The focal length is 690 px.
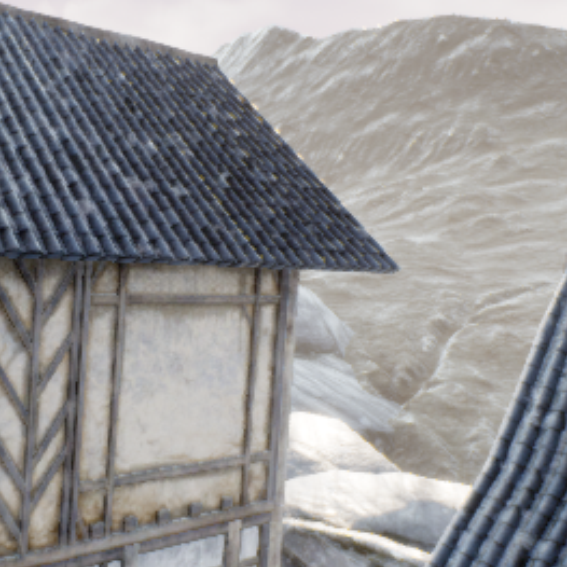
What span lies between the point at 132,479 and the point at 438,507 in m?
5.20

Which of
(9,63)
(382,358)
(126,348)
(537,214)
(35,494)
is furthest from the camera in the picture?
(537,214)

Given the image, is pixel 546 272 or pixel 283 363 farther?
pixel 546 272

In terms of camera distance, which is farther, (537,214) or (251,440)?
(537,214)

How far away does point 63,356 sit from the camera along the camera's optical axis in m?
6.04

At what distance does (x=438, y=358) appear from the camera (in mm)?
41130

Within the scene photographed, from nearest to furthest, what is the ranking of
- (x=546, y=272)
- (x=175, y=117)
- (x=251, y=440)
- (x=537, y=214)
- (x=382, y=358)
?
(x=251, y=440) → (x=175, y=117) → (x=382, y=358) → (x=546, y=272) → (x=537, y=214)

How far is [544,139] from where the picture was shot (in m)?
87.5

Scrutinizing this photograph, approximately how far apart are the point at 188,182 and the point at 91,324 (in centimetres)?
197

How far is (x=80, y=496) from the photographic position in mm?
6339

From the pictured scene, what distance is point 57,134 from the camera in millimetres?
6629

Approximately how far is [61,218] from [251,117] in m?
4.87

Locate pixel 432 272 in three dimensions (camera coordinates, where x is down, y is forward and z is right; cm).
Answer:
(-94, 5401, 1007)

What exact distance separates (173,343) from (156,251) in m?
1.30

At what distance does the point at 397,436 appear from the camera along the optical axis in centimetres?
3166

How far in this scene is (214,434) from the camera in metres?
7.53

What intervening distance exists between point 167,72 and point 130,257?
4562 mm

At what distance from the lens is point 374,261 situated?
8.29 meters

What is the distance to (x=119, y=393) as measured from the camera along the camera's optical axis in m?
6.57

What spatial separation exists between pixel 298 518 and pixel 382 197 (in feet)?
231

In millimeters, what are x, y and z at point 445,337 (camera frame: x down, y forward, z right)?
(3004, 43675, 8790)

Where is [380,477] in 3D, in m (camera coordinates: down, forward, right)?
(2.89, 11.17, 1.32)

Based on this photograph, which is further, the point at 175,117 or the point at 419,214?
the point at 419,214
